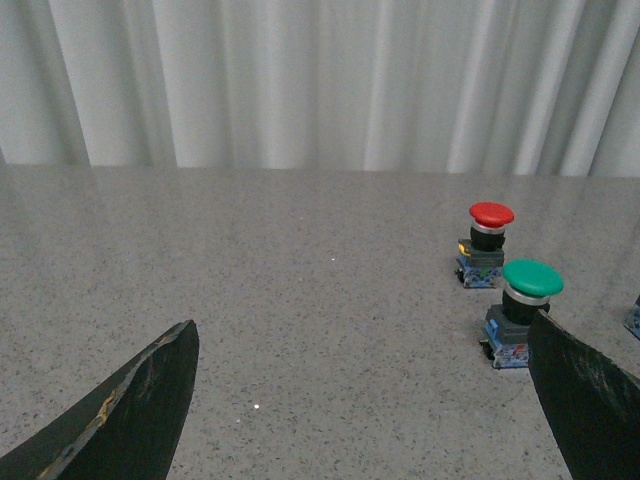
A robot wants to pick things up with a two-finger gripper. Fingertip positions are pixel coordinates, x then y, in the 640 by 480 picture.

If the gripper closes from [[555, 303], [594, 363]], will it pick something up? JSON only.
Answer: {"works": false, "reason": "slips"}

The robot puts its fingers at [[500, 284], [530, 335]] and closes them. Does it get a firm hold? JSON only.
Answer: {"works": true}

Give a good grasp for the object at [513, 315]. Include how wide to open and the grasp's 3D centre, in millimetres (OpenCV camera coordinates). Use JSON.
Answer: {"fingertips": [[479, 295], [569, 324]], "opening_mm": 60, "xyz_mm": [143, 44, 280]}

